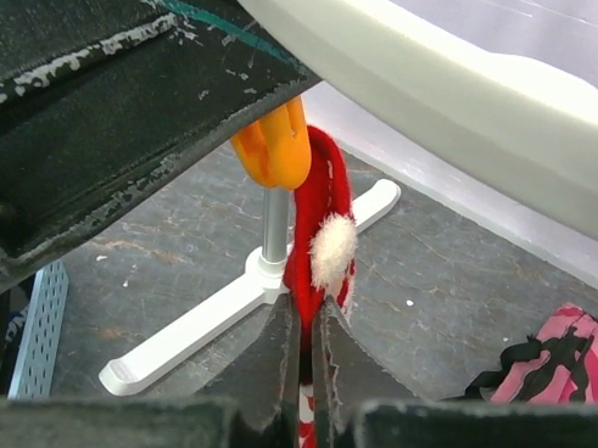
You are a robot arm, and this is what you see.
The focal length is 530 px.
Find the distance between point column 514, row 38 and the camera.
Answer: 50.5 cm
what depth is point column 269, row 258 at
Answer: 49.9 cm
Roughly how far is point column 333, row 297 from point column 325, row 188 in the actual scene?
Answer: 3.2 cm
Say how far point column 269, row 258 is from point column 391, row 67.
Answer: 44.0 cm
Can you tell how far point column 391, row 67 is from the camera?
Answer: 6.4 cm
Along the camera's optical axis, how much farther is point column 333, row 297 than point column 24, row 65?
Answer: 4.9 cm
